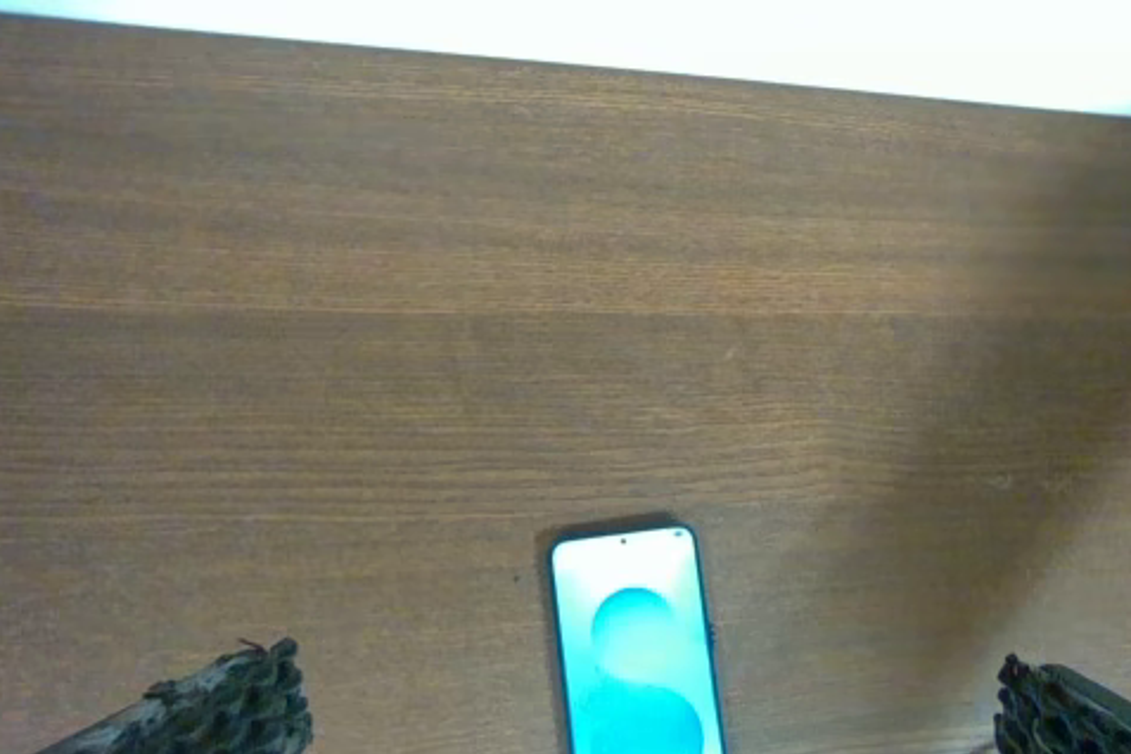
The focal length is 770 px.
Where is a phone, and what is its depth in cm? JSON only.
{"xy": [631, 608], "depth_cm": 38.2}
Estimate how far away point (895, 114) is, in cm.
48.6
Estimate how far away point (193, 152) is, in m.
0.379
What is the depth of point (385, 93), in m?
0.408
